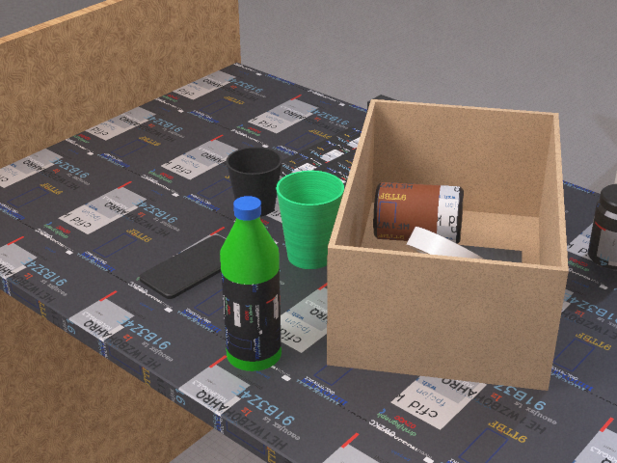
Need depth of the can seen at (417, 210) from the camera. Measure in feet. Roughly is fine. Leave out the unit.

4

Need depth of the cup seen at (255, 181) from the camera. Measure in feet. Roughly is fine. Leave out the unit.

5

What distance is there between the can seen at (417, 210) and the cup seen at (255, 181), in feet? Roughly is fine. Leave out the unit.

1

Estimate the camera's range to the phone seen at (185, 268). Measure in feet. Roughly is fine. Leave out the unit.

4

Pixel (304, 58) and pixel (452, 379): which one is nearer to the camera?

pixel (452, 379)

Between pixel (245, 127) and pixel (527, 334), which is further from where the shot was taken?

pixel (245, 127)

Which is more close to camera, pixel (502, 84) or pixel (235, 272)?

pixel (235, 272)

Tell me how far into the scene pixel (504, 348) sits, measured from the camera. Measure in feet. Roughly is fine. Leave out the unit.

4

